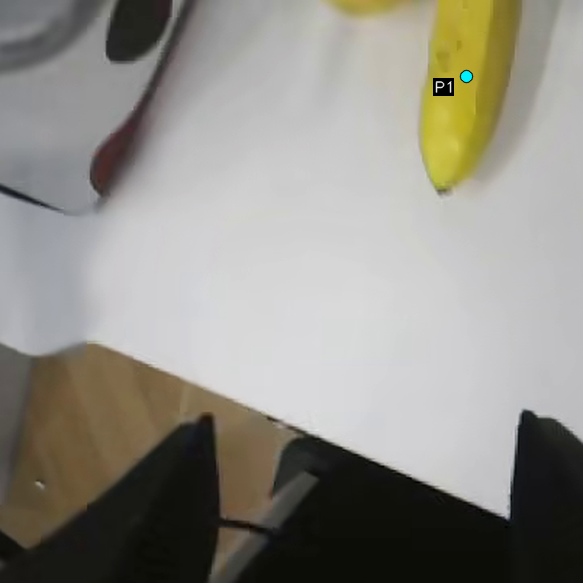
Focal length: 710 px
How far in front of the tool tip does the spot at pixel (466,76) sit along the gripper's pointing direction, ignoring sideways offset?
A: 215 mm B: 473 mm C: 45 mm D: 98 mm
A
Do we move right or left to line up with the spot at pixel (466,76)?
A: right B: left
A
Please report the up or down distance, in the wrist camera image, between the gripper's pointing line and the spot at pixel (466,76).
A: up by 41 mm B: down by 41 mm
A
